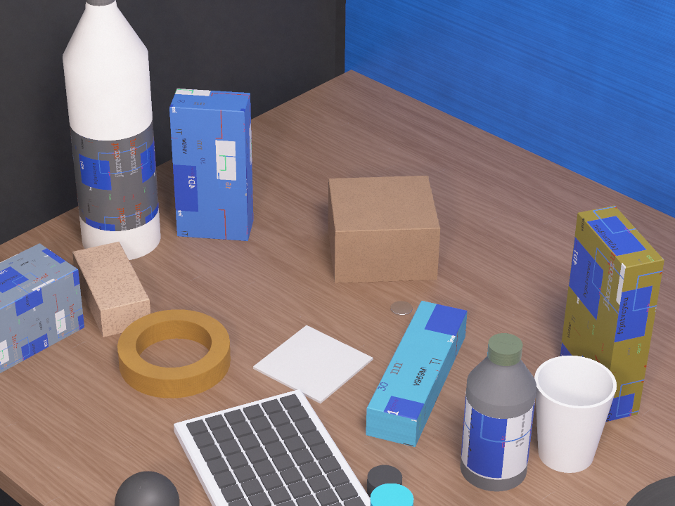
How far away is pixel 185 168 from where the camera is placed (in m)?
1.65

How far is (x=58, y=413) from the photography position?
4.768 ft

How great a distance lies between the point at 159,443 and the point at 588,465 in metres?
0.40

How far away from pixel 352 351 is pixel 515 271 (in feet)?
0.76

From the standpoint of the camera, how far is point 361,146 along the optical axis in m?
1.86

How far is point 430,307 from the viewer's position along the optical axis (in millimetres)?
1539

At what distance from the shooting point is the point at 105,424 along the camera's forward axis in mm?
1441

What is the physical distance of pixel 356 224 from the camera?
1602mm

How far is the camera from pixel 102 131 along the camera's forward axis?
156.5 cm

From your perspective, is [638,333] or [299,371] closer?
[638,333]

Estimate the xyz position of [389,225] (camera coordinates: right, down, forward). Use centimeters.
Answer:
(5.5, -3.0, 160.1)

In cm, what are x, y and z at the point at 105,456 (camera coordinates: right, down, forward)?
(-21.7, 19.0, 140.5)

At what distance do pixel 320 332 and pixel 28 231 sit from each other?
1.246ft

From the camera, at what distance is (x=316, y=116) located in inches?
75.76

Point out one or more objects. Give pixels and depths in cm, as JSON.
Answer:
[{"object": "coin", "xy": [401, 308], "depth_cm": 159.3}, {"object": "box", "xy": [110, 287], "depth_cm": 156.0}]

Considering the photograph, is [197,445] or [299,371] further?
[299,371]

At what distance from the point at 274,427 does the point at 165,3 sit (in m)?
0.61

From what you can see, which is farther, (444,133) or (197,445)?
(444,133)
